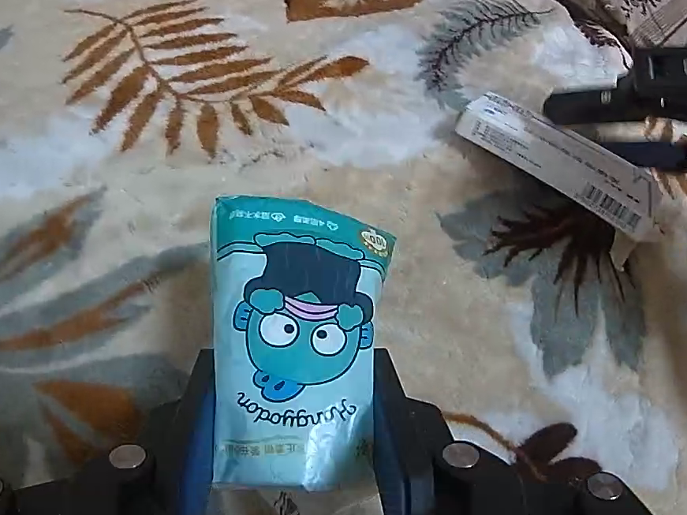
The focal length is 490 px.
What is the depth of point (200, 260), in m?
0.17
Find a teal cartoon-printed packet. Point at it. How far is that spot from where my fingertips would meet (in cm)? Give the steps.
Where the fingertips would meet: at (294, 364), depth ≈ 13.1 cm
Teal cartoon-printed packet: at (299, 273), depth ≈ 11.3 cm
Ahead = object depth − fingertip depth = 11.3 − 13.1 = -1.8 cm
Right of the fingertips ≈ 0.1 cm
Down from the fingertips ≈ -2.6 cm
Distance = √(ahead² + right² + down²) = √((-1.8)² + 0.1² + (-2.6)²) = 3.2 cm
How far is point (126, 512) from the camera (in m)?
0.07
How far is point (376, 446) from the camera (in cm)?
9.4
